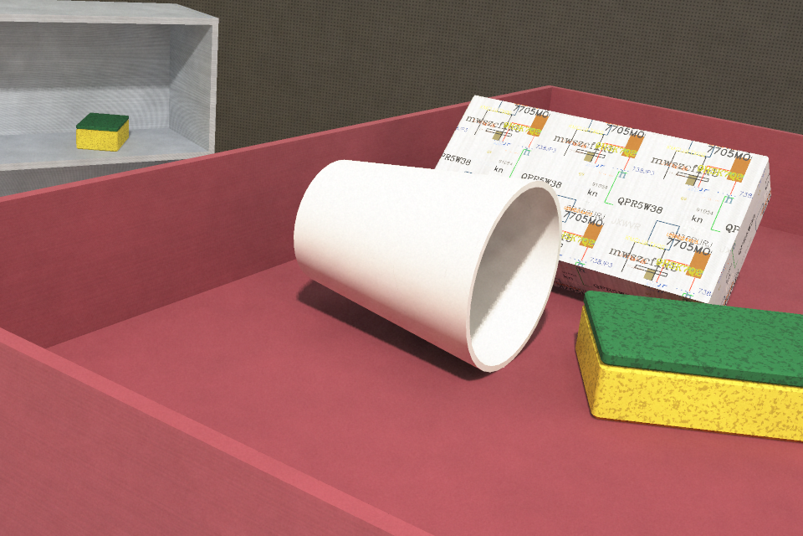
(1) Report the depth value at the cup at (435, 252). I need it in cm.
Solution: about 42.5 centimetres
(2) Depth of the spot at pixel (689, 203) from the viewer (cm)?
Solution: about 52.8 centimetres
(3) what depth is the box at (625, 198) at
I need it in cm.
Solution: about 54.2 centimetres
(4) Which sits in front relative to the camera, the spot at pixel (739, 85) or the spot at pixel (641, 162)?
Solution: the spot at pixel (641, 162)
